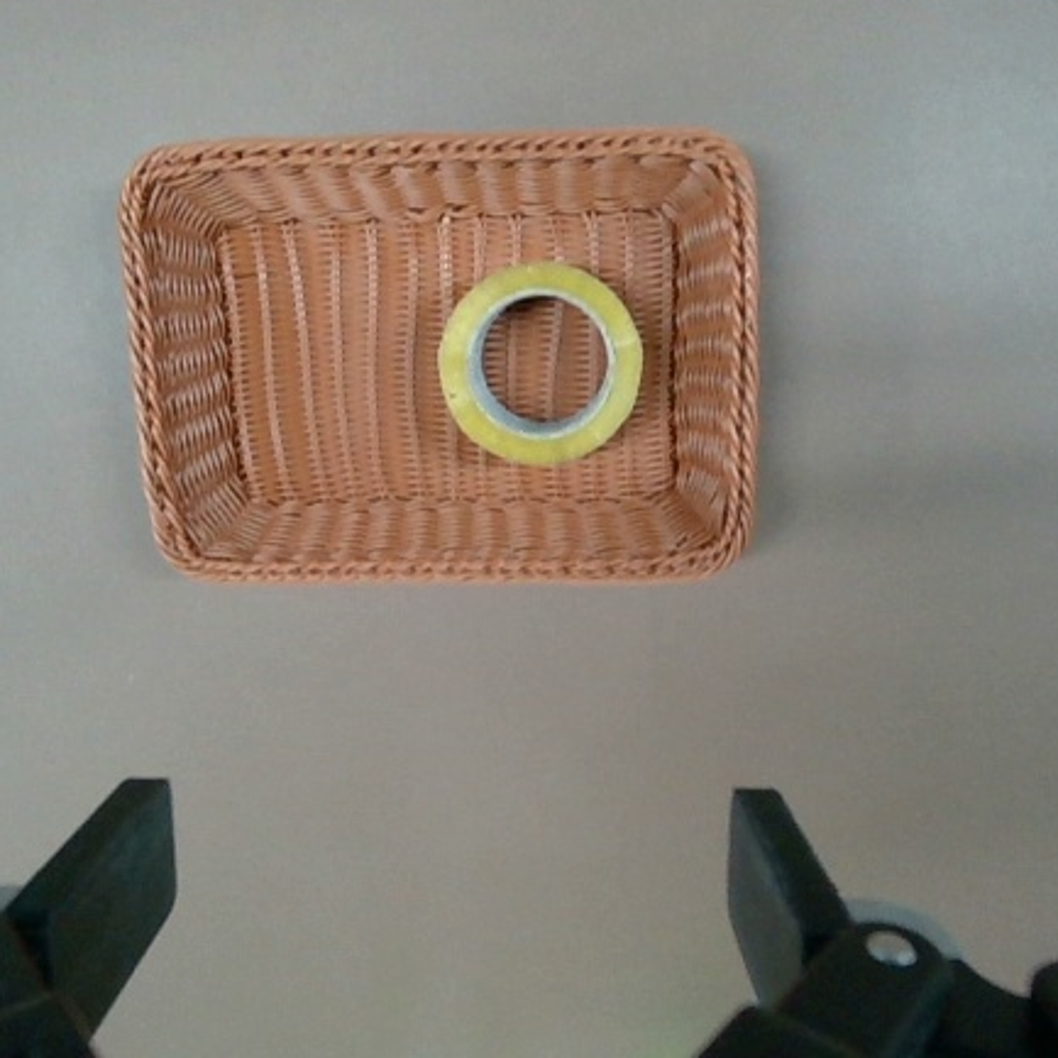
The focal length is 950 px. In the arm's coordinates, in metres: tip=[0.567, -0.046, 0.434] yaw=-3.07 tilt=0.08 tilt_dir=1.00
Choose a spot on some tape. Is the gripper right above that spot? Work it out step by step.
Tape: at (524, 441)
Where the gripper would land: (529, 478)
Error right in the picture ~ -0.001 m
Error up in the picture ~ 0.028 m
Picture right, in the arm's axes = (cos(yaw), sin(yaw)) = (cos(-3.07), sin(-3.07)) = (-0.997, -0.072)
Picture up, in the arm's axes = (-sin(yaw), cos(yaw)) = (0.072, -0.997)
Move = error right * picture right + error up * picture up = -0.001 * (-0.997, -0.072) + 0.028 * (0.072, -0.997) = (0.003, -0.028) m
New position = tip + move = (0.567, -0.046) + (0.003, -0.028) = (0.570, -0.074) m
Distance to move = sqrt(0.003**2 + (-0.028)**2) = 0.028 m
Lined up (within 0.02 m)? 0.028 >= 0.02, so no
